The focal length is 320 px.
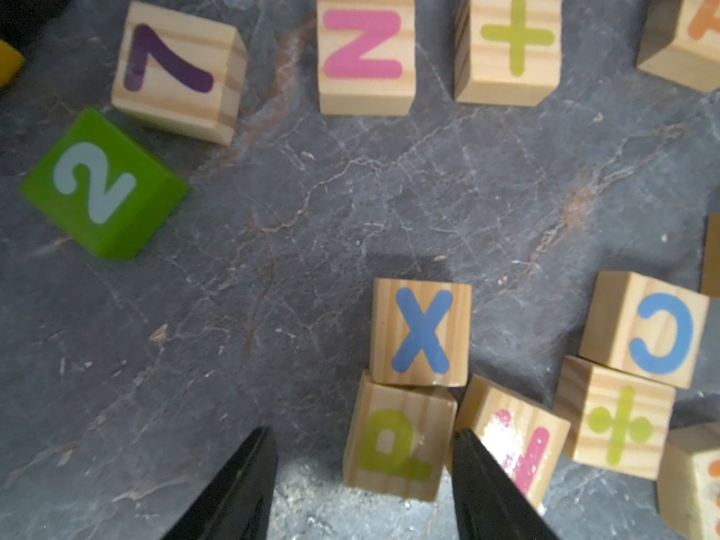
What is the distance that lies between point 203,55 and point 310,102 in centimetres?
3.3

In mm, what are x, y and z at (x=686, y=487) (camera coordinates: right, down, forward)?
(111, 69, 108)

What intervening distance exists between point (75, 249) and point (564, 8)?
7.26 inches

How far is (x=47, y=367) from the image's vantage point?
0.332 feet

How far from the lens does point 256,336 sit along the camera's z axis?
0.348 ft

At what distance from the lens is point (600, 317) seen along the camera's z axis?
10.9cm

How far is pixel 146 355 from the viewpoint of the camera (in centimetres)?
10.4

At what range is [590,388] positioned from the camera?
0.333 feet

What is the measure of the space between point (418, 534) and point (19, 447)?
0.433 feet

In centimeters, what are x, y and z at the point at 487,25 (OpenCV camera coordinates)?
(4.0, -7.1, 9.8)

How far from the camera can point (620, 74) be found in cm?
11.6

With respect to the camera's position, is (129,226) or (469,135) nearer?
(129,226)

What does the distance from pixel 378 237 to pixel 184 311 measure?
0.068 m

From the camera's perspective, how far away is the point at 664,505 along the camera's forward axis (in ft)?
0.380

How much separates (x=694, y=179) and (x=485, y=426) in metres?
0.117

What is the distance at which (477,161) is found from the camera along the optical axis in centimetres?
11.1

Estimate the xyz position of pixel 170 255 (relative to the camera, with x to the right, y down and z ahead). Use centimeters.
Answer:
(-6.1, -0.4, 10.4)

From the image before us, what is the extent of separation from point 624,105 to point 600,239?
0.047 meters

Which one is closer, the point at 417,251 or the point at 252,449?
the point at 252,449

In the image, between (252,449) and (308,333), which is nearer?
(252,449)

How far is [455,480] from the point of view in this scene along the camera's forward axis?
90mm
